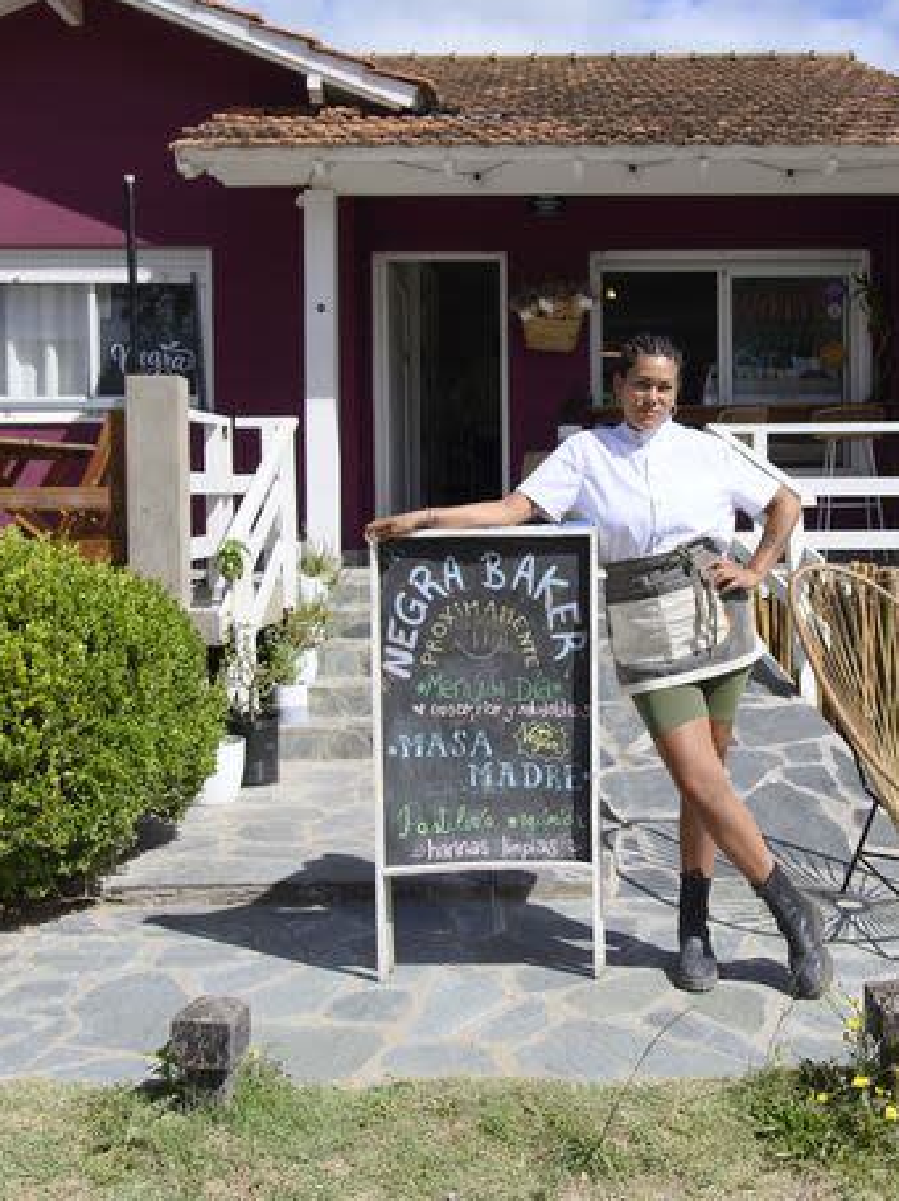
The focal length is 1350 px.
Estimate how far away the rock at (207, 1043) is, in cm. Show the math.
Opposite edges: (208, 995), (208, 1103)
Physical span ~ 26.6 cm
Span in the image = 1103 - 995 = 108 px
Depth = focal length * physical span / span in the image = 1350 * 26.6 / 108 = 332.5 cm
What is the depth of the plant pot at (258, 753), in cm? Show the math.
Opposite edges: (262, 720), (260, 786)
Physical span ~ 33.4 cm
Span in the image = sqrt((262 - 260)**2 + (786 - 720)**2) = 66 px
Depth = focal length * physical span / span in the image = 1350 * 33.4 / 66 = 683.2 cm
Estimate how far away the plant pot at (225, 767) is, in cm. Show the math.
Opposite edges: (242, 736), (212, 806)
Physical span ~ 36.2 cm
Span in the image = sqrt((242 - 212)**2 + (806 - 736)**2) = 76 px
Depth = focal length * physical span / span in the image = 1350 * 36.2 / 76 = 643.0 cm
